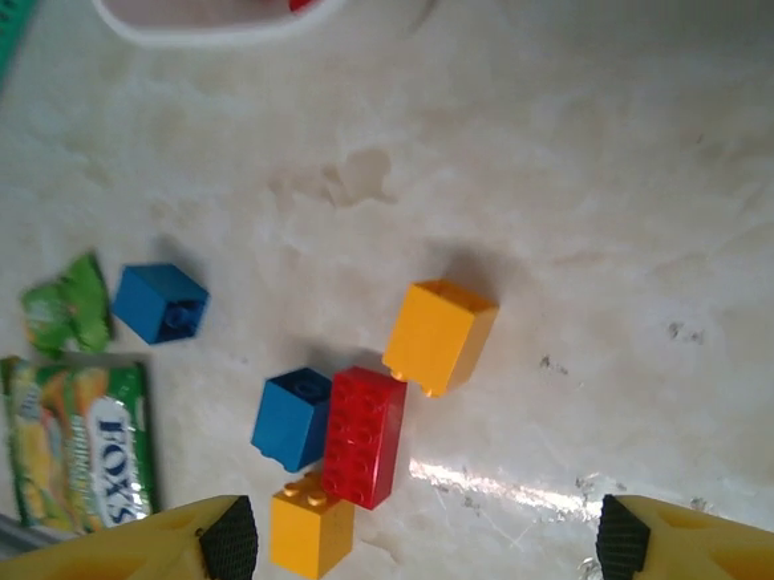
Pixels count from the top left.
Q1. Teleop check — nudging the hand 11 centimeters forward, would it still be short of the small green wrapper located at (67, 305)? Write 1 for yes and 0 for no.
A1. 1

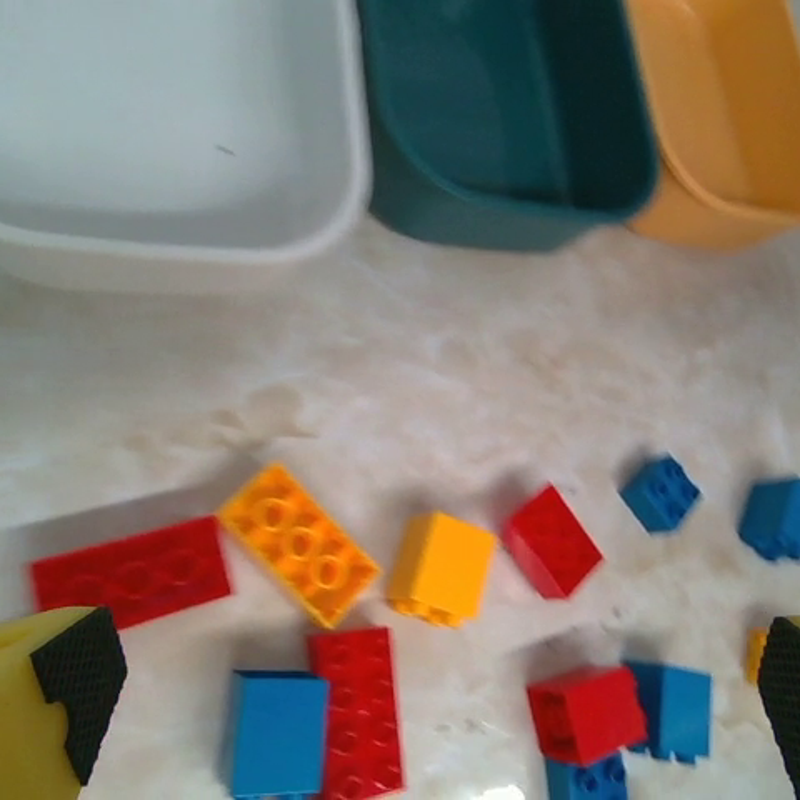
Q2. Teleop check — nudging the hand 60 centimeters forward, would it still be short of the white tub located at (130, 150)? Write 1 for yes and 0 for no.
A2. 0

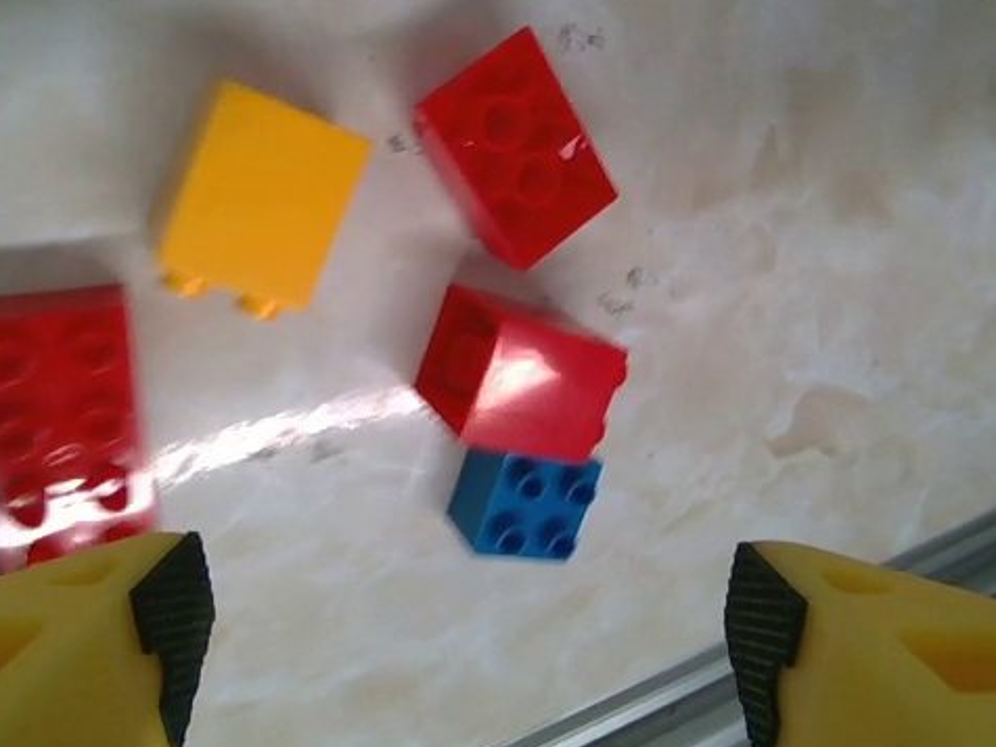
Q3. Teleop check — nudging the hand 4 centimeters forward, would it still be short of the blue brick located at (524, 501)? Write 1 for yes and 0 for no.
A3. 1

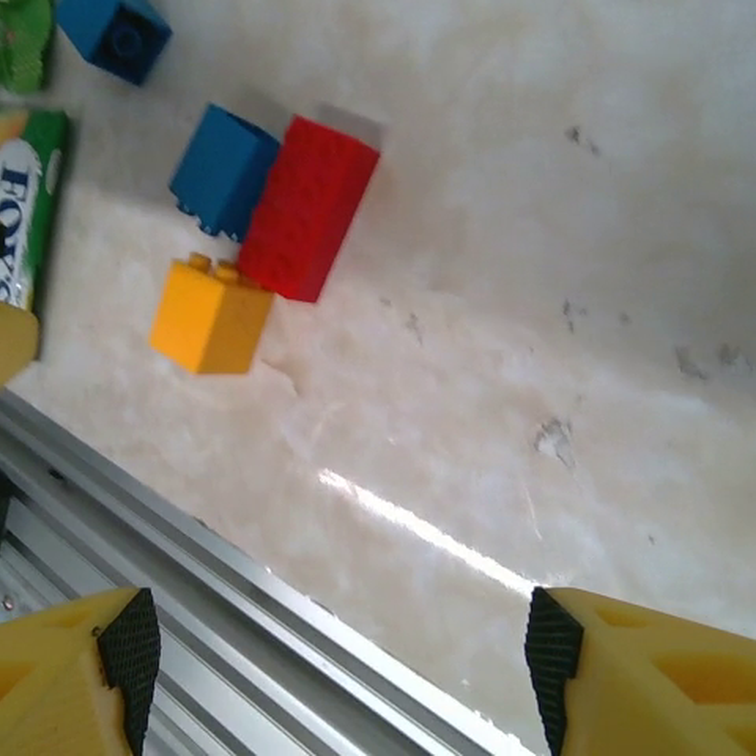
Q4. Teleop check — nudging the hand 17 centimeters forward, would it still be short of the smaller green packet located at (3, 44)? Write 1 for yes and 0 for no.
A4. 1

